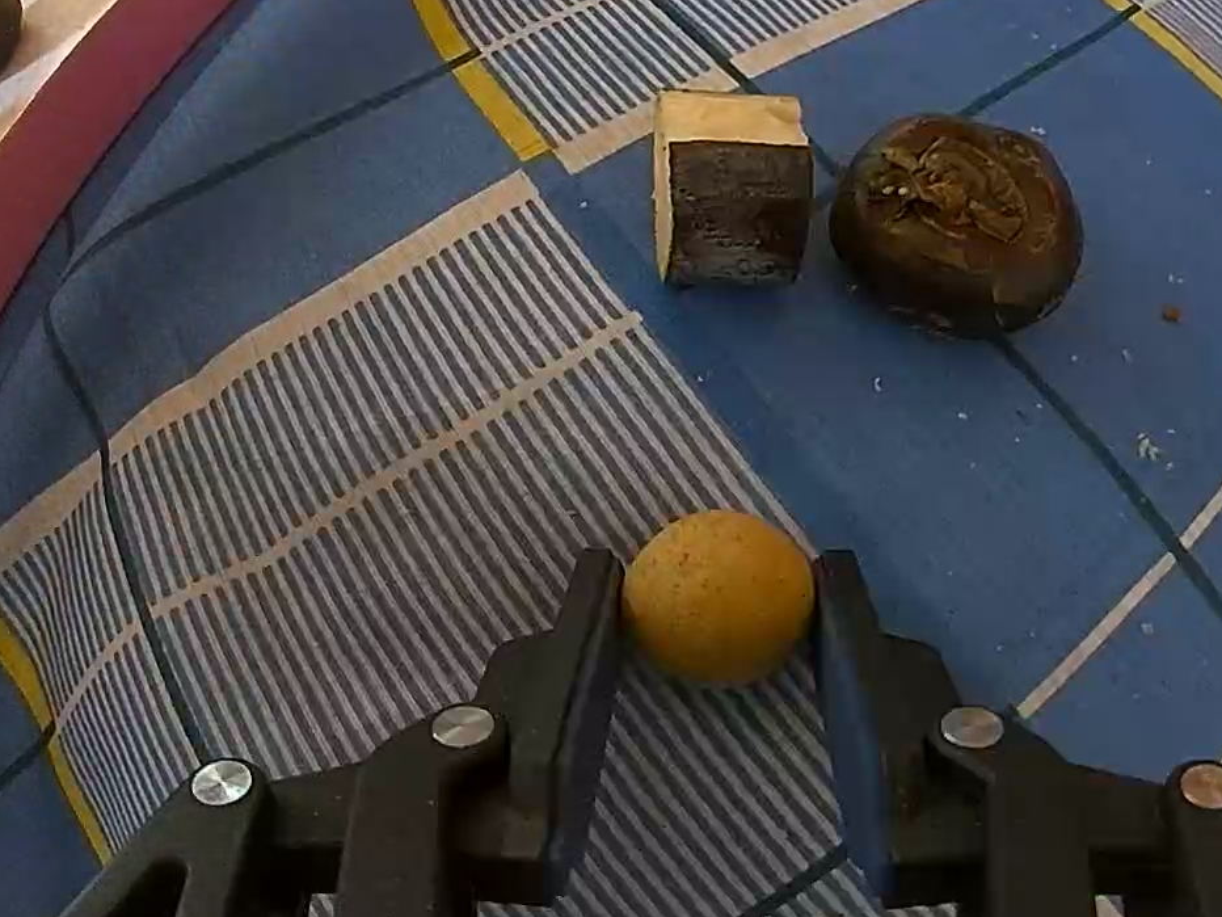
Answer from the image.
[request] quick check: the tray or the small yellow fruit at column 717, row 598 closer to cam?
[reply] the small yellow fruit
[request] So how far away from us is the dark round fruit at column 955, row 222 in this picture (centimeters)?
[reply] 12.8 centimeters
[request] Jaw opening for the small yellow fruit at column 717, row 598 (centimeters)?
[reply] 2.6 centimeters
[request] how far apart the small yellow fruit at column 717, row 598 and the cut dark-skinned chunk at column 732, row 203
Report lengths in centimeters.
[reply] 5.8 centimeters
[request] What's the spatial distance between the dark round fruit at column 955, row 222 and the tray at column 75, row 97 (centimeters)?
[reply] 19.6 centimeters
